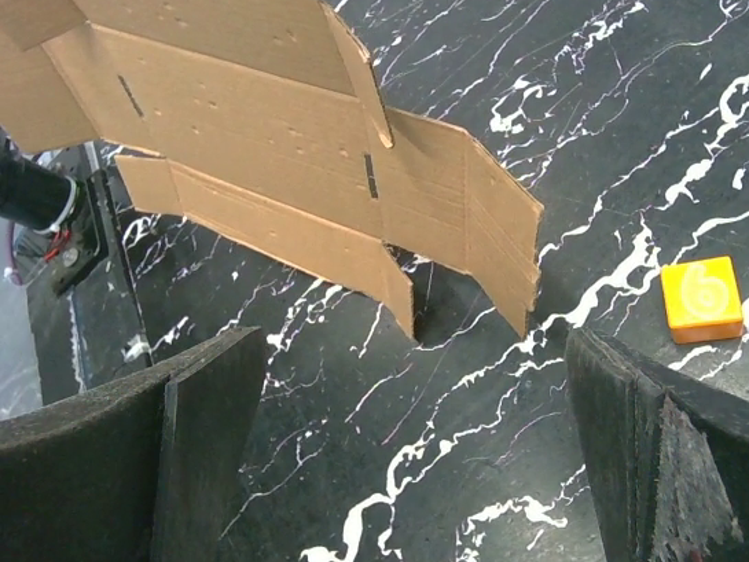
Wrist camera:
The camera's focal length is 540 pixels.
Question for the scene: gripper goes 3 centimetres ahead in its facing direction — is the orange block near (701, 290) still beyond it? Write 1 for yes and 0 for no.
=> 1
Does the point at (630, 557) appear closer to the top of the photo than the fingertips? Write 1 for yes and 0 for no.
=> 0
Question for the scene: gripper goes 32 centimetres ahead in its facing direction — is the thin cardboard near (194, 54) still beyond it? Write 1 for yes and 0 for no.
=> 0
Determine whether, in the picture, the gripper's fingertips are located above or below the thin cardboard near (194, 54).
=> below
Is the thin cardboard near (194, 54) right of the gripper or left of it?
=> left
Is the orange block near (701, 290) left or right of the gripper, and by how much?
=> right 11.9 centimetres
